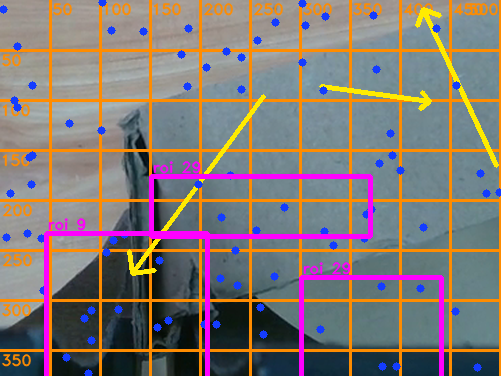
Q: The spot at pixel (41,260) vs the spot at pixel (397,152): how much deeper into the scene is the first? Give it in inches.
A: 4.1 in
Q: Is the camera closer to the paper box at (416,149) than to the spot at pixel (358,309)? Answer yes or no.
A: Yes
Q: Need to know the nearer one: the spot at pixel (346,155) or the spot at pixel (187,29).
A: The spot at pixel (346,155)
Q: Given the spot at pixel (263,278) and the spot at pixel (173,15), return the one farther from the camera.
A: The spot at pixel (173,15)
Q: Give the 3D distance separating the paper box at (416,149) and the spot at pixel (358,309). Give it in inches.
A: 4.8 in
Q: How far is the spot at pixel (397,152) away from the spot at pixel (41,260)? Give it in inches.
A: 5.8 in
